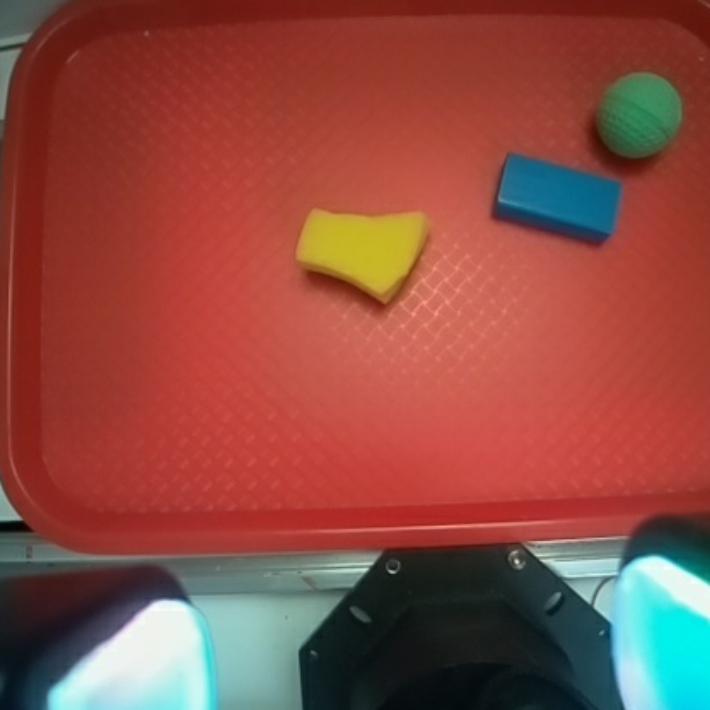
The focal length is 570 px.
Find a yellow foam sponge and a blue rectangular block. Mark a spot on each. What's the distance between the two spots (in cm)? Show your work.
Yellow foam sponge: pixel (362, 250), depth ≈ 27.0 cm
Blue rectangular block: pixel (557, 197), depth ≈ 28.1 cm
Gap in the image plane ≈ 10.1 cm
Depth gap = 28.1 − 27.0 = 1.1 cm
Distance = √(gap in the image plane² + depth gap²) = √(10.1² + 1.1²) = 10.2 cm
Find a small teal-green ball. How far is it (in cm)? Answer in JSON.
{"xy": [639, 111], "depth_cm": 26.8}
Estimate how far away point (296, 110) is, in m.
0.29
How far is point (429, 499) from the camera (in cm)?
28.5
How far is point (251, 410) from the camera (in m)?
0.28
